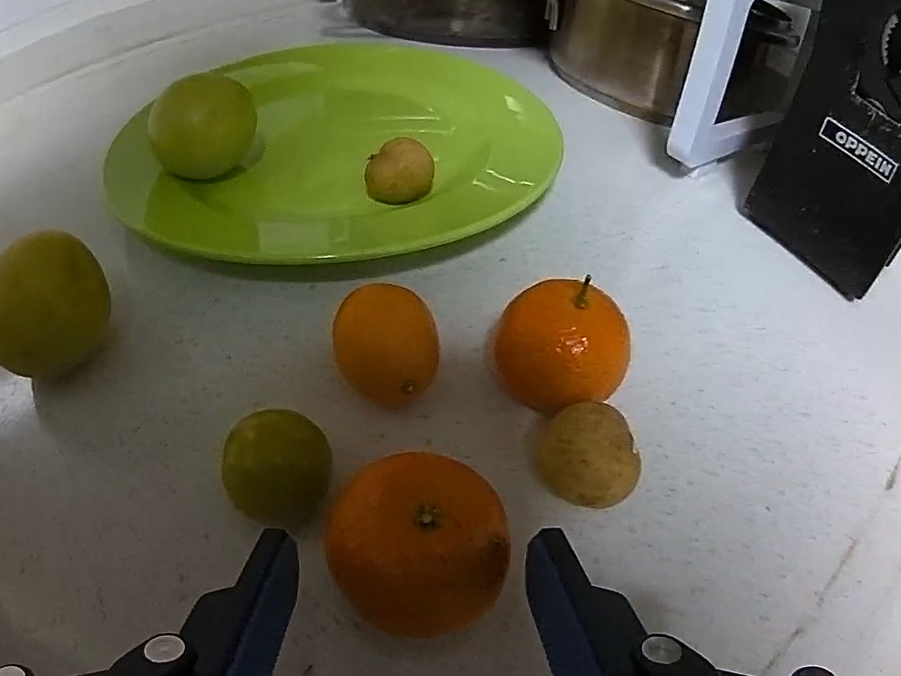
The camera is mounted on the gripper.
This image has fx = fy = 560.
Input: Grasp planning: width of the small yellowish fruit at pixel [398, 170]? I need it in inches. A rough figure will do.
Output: 1in
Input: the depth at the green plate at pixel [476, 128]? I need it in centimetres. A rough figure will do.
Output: 27cm
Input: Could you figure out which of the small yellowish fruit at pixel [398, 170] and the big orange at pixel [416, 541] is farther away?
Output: the small yellowish fruit
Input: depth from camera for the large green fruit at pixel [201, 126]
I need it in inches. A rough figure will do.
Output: 8in
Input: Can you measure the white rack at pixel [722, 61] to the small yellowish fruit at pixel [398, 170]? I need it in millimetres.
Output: 166mm
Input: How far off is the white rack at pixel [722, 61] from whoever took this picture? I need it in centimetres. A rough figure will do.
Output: 20cm
